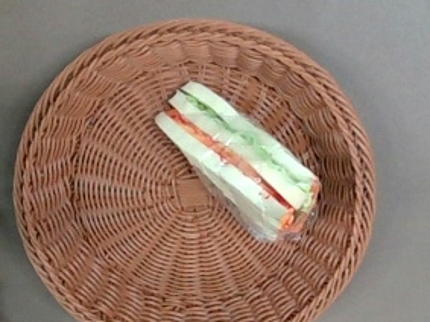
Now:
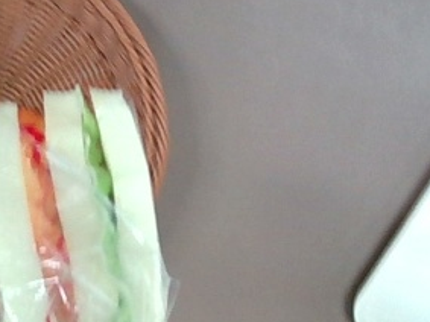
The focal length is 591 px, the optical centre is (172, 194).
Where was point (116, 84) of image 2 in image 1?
[293, 109]
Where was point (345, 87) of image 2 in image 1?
out of view
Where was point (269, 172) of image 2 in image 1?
out of view
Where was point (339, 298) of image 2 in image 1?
out of view
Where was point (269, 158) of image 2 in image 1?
out of view
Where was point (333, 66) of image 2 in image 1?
out of view
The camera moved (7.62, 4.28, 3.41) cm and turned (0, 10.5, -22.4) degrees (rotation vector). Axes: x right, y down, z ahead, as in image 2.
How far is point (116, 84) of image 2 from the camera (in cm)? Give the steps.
Same point in image 1: (293, 109)
Lens distortion: small
With the camera's turn undone = (293, 109) rotated by (0, -10.5, 22.4) degrees = (208, 142)
Disparity in x = 208 − 116 = 92 px
Pixels from centre = 208 − 172 = 36 px
Depth = (focal length × move right − pixels from centre × move ahead) ÷ disparity = (591 × 7.62 − 36 × 3.41) ÷ 92 = (4503.42 − 122.76) ÷ 92 = 4380.66 ÷ 92 = 47.6 cm
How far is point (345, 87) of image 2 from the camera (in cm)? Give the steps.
Same point in image 1: out of view, so can't triangulate
Depth by eye ≈ 48.5 cm
